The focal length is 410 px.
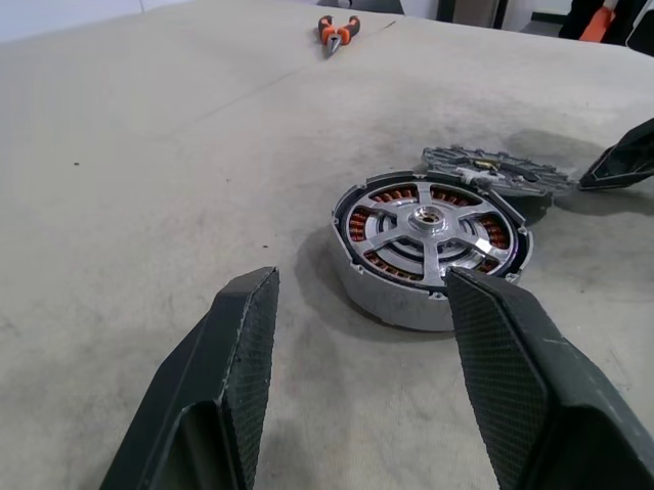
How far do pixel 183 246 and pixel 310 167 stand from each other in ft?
0.368

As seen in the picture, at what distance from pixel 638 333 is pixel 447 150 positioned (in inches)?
6.24

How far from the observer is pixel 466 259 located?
0.187m

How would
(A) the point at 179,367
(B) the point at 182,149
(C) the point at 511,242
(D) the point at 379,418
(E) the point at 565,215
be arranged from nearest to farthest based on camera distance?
(A) the point at 179,367 → (D) the point at 379,418 → (C) the point at 511,242 → (E) the point at 565,215 → (B) the point at 182,149

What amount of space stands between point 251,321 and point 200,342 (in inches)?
0.43

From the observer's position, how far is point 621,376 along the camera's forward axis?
0.555ft

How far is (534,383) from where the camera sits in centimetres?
6.2

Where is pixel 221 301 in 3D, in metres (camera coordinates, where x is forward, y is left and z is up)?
(0.078, 0.020, -0.011)

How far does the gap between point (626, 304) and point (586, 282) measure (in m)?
0.020

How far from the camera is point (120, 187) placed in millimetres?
285

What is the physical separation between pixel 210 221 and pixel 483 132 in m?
0.244

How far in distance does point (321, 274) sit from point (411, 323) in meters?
0.059

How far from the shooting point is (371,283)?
17.7 centimetres

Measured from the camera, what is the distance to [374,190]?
0.739 ft

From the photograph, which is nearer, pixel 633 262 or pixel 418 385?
pixel 418 385

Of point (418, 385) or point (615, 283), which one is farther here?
point (615, 283)

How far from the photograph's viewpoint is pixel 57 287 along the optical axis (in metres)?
0.213

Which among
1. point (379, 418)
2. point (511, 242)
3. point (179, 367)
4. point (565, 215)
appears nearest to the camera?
point (179, 367)

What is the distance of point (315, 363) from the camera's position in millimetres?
177

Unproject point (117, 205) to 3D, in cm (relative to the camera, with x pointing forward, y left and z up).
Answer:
(26.8, 14.0, 2.7)

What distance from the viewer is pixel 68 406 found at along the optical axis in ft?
0.519

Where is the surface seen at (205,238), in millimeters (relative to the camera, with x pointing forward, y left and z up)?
(239, 72, 4)

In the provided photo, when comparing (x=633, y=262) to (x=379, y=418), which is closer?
(x=379, y=418)
